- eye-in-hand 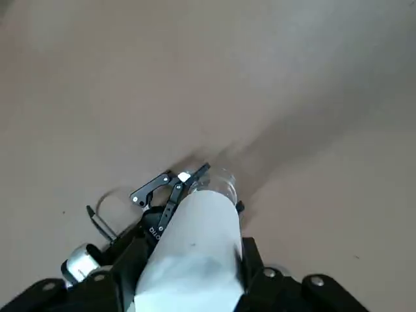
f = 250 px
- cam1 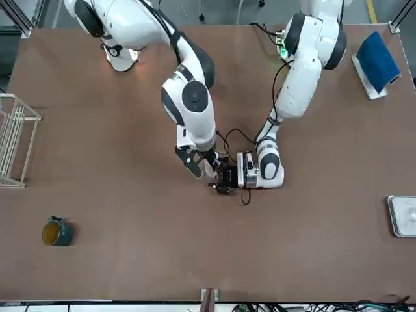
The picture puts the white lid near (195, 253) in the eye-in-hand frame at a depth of 11.8 cm.
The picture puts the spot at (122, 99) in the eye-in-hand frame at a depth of 36.7 cm.
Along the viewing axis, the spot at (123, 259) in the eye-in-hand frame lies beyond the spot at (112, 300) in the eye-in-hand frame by 3.7 cm.
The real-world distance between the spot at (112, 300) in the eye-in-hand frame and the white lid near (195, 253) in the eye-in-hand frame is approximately 4.3 cm.
